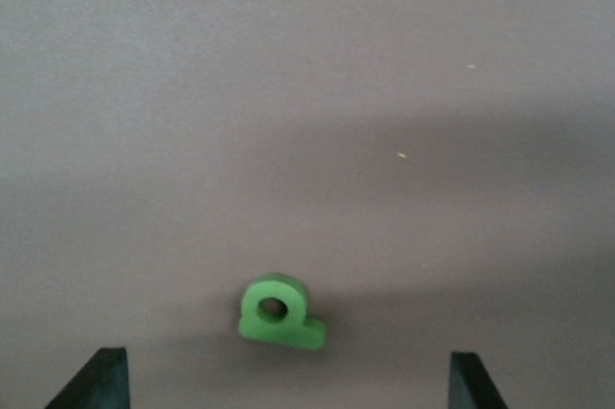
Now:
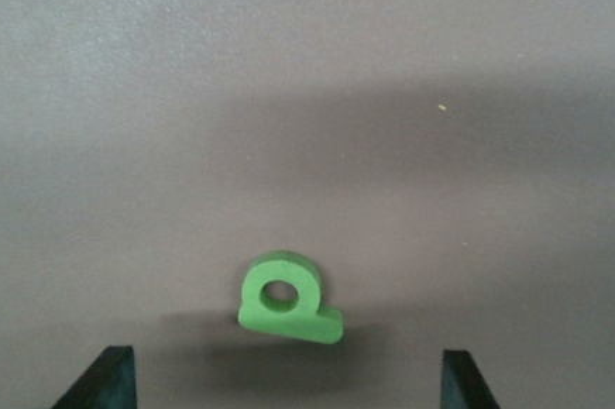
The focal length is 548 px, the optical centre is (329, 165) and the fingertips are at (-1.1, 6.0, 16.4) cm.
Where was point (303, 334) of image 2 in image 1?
[292, 341]
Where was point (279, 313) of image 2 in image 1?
[272, 324]
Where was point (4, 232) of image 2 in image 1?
[48, 259]
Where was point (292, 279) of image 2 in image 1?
[282, 297]
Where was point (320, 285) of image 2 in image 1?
[306, 301]
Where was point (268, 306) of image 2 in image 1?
[263, 318]
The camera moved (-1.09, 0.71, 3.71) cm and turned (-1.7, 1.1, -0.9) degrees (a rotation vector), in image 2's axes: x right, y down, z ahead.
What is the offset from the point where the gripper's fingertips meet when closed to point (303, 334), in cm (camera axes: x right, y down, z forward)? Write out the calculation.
In image 1: (292, 341)
Lens distortion: small
With the camera's turn undone = (292, 341) rotated by (1.7, -1.1, 0.9) degrees = (279, 323)
Parallax in x = 279 - 303 = -24 px
Pixels from centre = 279 - 329 = -50 px
Depth = (focal length * move right - pixels from centre * move ahead) / parallax = (548 * (-1.09) - (-50) * 3.71) / (-24) = (-597.32 - (-185.5)) / (-24) = -411.82 / (-24) = 17.2 cm
Right of the camera = (x - centre x) * depth / focal length = (303 - 329) * 17.2 / 548 = -0.8 cm
Down from the camera = (y - centre y) * depth / focal length = (334 - 165) * 17.2 / 548 = 5.3 cm
Offset = (right, down, depth) - fingertips = (-0.8, 5.3, 17.2) - (-1.1, 6.0, 16.4) = (0.3, -0.7, 0.8) cm
Between the fingers? maybe
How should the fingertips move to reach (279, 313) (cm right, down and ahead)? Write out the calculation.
In image 1: (272, 324)
Lens distortion: small
With the camera's turn undone = (272, 324) rotated by (1.7, -1.1, 0.9) degrees = (259, 306)
Parallax in x = 259 - 279 = -20 px
Pixels from centre = 259 - 329 = -70 px
Depth = (focal length * move right - pixels from centre * move ahead) / parallax = (548 * (-1.09) - (-70) * 3.71) / (-20) = (-597.32 - (-259.7)) / (-20) = -337.62 / (-20) = 16.9 cm
Right of the camera = (x - centre x) * depth / focal length = (279 - 329) * 16.9 / 548 = -1.5 cm
Down from the camera = (y - centre y) * depth / focal length = (313 - 165) * 16.9 / 548 = 4.6 cm
Offset = (right, down, depth) - fingertips = (-1.5, 4.6, 16.9) - (-1.1, 6.0, 16.4) = (-0.4, -1.4, 0.5) cm
Between the fingers? maybe
